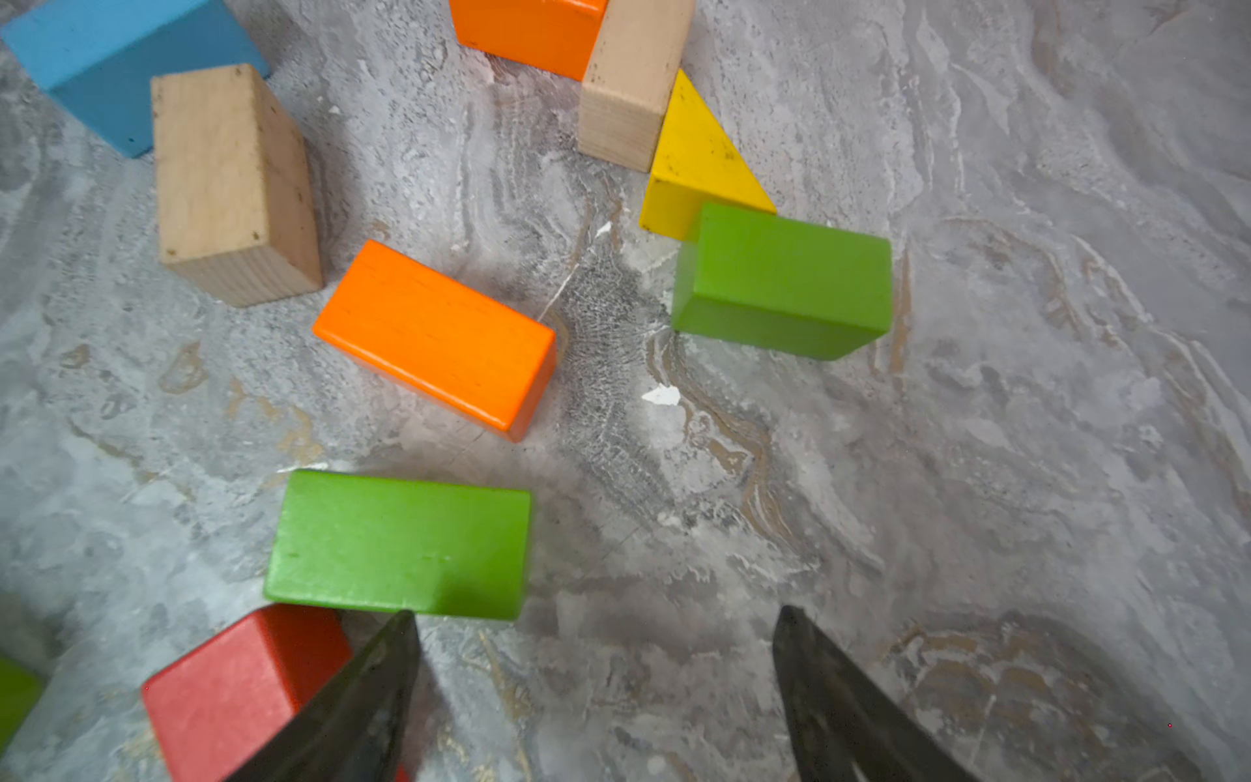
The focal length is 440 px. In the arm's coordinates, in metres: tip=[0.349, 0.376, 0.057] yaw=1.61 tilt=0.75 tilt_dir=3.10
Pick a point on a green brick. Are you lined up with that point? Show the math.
Green brick: pixel (399, 541)
Spot straight below the gripper: (592, 602)
Gap right in the image ≈ -0.048 m
Gap up in the image ≈ 0.017 m
Image right, in the arm's axes = (cos(yaw), sin(yaw)) = (cos(1.61), sin(1.61)) = (-0.039, 0.999)
Image up, in the arm's axes = (-sin(yaw), cos(yaw)) = (-0.999, -0.039)
Move = gap right · image right + gap up · image up = -0.048 · (-0.039, 0.999) + 0.017 · (-0.999, -0.039) = (-0.015, -0.049) m
New position = tip + move = (0.349, 0.376) + (-0.015, -0.049) = (0.334, 0.327) m
Distance to move = √((-0.015)² + (-0.049)²) = 0.051 m
Lined up (within 0.02 m)? 0.051 ≥ 0.02, so no
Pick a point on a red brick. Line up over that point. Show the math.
Red brick: pixel (236, 683)
Spot straight below the gripper: (592, 602)
Gap right in the image ≈ -0.081 m
Gap up in the image ≈ -0.011 m
Image right, in the arm's axes = (cos(yaw), sin(yaw)) = (cos(1.61), sin(1.61)) = (-0.039, 0.999)
Image up, in the arm's axes = (-sin(yaw), cos(yaw)) = (-0.999, -0.039)
Move = gap right · image right + gap up · image up = -0.081 · (-0.039, 0.999) + (-0.011) · (-0.999, -0.039) = (0.014, -0.080) m
New position = tip + move = (0.349, 0.376) + (0.014, -0.080) = (0.363, 0.296) m
Distance to move = √(0.014² + (-0.080)²) = 0.081 m
Lined up before moving (within 0.02 m)? 0.081 ≥ 0.02, so no
